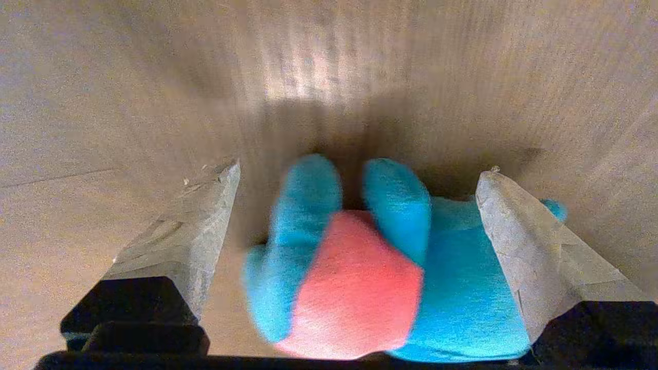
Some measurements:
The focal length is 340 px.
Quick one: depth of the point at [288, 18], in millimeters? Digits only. 115
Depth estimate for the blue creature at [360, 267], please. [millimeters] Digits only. 140
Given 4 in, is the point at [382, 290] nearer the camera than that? nope
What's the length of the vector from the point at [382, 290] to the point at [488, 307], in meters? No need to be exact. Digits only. 0.05
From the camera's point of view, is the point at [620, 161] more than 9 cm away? yep
